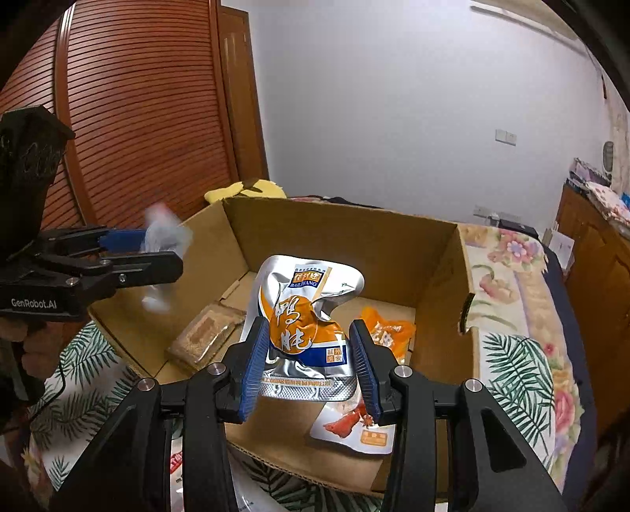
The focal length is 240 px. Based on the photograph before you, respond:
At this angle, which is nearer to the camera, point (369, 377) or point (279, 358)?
point (369, 377)

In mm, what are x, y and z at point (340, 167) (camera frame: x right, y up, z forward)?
(255, 755, 1855)

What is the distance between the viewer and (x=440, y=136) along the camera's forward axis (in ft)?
4.448

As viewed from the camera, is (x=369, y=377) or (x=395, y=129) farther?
(x=395, y=129)

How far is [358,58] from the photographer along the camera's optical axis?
1249mm

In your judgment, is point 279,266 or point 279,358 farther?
point 279,266

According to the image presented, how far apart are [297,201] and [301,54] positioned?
6.127 feet

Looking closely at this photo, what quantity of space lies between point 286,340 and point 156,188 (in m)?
0.866

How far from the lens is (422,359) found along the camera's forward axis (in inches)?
7.62

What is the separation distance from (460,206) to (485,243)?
0.920 m

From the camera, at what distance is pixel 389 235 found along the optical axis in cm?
25.2

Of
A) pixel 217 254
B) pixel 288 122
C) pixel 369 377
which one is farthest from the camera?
pixel 288 122

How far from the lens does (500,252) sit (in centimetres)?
78.0

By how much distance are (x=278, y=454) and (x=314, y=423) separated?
1.79 inches

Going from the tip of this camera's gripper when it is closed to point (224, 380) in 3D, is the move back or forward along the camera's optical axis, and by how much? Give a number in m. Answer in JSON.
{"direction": "back", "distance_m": 0.056}

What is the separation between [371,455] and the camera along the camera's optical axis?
0.153 metres

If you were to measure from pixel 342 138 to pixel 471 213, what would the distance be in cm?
116.9

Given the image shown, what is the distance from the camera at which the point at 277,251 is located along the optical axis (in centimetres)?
33.3

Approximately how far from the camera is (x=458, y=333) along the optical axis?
0.133m

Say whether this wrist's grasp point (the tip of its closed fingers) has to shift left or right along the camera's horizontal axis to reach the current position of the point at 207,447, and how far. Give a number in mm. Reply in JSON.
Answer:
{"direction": "left", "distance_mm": 27}

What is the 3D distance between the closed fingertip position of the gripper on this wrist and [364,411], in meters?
0.116

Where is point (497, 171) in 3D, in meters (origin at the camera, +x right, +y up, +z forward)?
(1.371, 0.649, 1.267)

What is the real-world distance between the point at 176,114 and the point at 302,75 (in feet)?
4.152

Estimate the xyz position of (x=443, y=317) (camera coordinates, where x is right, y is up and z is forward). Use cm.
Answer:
(11.3, -4.7, 17.7)

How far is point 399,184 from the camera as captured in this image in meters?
1.712

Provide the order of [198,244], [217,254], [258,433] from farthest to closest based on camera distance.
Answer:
[217,254], [198,244], [258,433]

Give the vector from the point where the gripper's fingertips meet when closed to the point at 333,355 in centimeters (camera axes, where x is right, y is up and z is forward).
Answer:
(1.1, -1.0, -1.6)
